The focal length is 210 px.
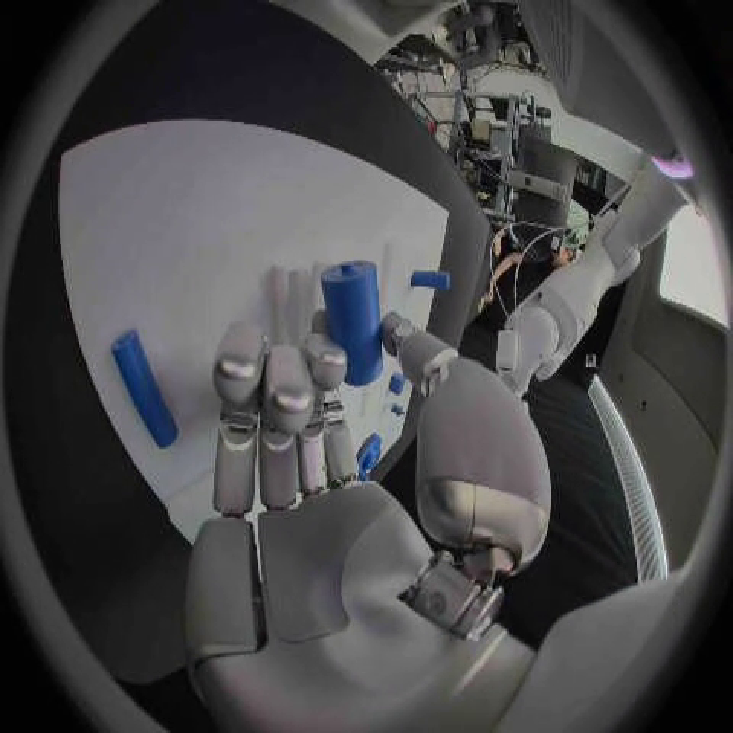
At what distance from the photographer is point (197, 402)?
0.10 metres

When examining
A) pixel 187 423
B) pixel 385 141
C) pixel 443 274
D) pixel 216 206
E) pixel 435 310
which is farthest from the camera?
pixel 435 310

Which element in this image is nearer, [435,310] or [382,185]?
[382,185]

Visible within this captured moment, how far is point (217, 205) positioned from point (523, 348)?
39.1 cm

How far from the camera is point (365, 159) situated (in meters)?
0.13

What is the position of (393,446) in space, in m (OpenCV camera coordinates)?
(0.080, 0.158, 0.482)

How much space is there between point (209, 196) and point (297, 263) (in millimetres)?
63

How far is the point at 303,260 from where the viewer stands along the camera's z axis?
0.13 meters

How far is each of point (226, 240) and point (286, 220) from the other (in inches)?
1.45

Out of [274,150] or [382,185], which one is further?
[382,185]

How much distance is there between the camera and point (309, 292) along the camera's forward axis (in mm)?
140

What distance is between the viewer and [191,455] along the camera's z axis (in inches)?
4.14

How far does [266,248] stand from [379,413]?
0.828 ft

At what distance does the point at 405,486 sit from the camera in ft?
2.86

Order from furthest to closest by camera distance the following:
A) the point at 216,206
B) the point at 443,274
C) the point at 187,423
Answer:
the point at 443,274
the point at 187,423
the point at 216,206

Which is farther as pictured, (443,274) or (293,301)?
(443,274)

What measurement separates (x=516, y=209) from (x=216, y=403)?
152.6cm

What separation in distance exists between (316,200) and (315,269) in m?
0.04

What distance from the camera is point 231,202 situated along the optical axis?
8.0 centimetres

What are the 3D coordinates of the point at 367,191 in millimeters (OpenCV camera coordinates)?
(5, -112, 143)

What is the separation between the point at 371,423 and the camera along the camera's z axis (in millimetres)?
308

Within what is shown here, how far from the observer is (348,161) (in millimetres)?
120

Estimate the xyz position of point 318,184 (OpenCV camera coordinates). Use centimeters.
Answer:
(-2.7, -9.4, 11.2)
